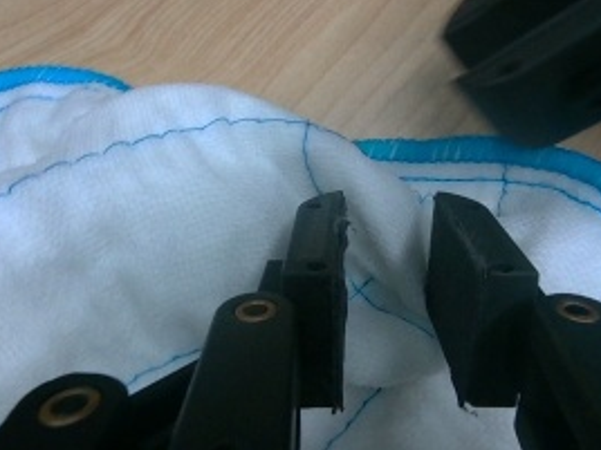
Input: By what amount is pixel (68, 36) deeper than pixel (483, 207)?
A) 141 mm
B) 77 mm
C) 260 mm
Output: B
Input: By what amount is pixel (81, 34) deeper than the cloth at (95, 207)?
A) 168 mm
B) 77 mm
Output: B
Input: By what amount is pixel (393, 142) deeper than pixel (510, 86)?
A) 144 mm
B) 74 mm
C) 38 mm
D) 20 mm
Output: C
Input: Is pixel (124, 272) less than 70 mm away from where the picture was taken?
A) No
B) Yes
Output: A
Input: what depth is pixel (220, 90) at
A) 353 mm
B) 94 mm
C) 146 mm
D) 227 mm
Output: B
Input: For the log: distance between the cloth at (95, 207) and pixel (68, 36)?
A) 65 mm
B) 172 mm
C) 106 mm
D) 279 mm
Output: C
